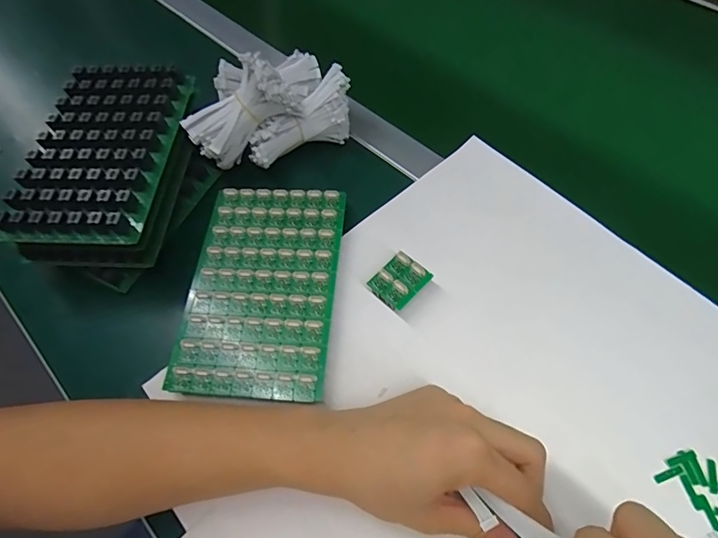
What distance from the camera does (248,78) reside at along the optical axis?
1.272ft

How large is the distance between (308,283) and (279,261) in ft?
0.115

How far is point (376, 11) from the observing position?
110.4cm

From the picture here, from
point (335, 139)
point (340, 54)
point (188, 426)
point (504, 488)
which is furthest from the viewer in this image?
point (340, 54)

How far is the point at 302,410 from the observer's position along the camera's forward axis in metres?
0.288

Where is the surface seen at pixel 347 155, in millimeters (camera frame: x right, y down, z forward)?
(-12, -118, 458)

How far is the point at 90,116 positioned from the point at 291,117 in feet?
0.571

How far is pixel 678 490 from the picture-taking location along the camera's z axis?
28.7 cm

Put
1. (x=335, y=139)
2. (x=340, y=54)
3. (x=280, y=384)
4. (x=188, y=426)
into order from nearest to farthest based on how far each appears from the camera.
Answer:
(x=188, y=426), (x=280, y=384), (x=335, y=139), (x=340, y=54)

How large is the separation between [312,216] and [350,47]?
93.5cm

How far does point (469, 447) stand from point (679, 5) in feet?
2.161

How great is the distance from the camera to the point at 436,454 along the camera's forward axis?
0.801ft

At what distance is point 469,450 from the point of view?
24.1 centimetres

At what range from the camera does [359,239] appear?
40.4 centimetres

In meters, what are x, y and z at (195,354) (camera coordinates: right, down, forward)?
(-0.127, 0.067, 0.340)

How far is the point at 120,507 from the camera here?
0.269 metres

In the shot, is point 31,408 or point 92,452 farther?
point 31,408

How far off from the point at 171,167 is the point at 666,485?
449mm

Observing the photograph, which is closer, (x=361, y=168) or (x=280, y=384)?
(x=280, y=384)

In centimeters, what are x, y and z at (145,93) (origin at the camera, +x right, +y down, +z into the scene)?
(-19.3, -15.9, 39.8)

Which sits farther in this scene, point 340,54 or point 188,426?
point 340,54

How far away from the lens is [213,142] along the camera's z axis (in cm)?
39.1

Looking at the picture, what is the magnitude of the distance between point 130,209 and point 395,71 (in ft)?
3.569
